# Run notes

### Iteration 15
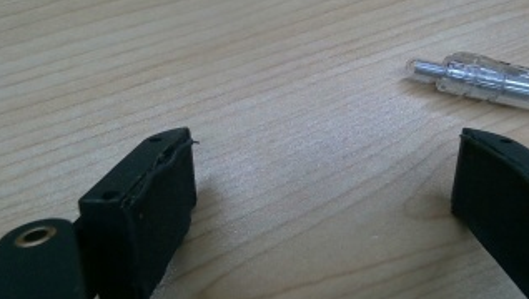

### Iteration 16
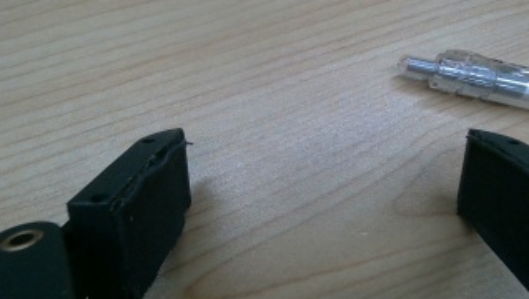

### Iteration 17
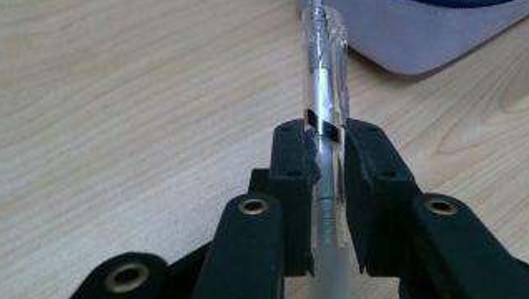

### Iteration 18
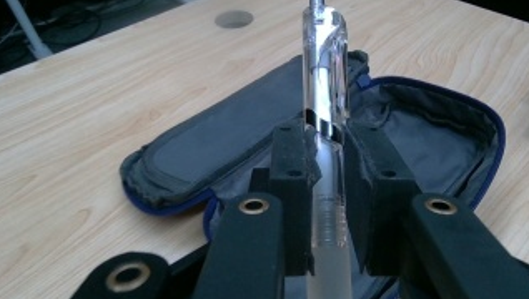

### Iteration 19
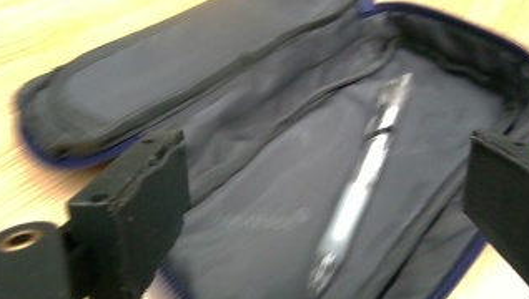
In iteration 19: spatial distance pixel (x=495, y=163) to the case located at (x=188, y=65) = 6.2 inches.
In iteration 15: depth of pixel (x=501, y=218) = 2.9 inches.
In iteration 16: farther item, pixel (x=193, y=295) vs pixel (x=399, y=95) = Pixel (x=399, y=95).
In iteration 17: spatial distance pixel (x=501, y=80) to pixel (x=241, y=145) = 5.6 inches.
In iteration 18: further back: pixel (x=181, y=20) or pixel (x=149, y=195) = Pixel (x=181, y=20).
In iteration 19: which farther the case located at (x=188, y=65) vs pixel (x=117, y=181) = The case located at (x=188, y=65).
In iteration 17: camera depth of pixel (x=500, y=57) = 7.5 inches.
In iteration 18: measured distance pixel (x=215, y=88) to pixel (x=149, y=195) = 5.9 inches.
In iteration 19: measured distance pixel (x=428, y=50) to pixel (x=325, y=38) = 3.0 inches.
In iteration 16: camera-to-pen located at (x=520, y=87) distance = 4.2 inches.
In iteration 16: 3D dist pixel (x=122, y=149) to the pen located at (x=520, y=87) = 5.0 inches.
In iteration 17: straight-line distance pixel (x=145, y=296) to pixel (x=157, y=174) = 4.2 inches.
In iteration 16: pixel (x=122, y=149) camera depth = 4.5 inches.
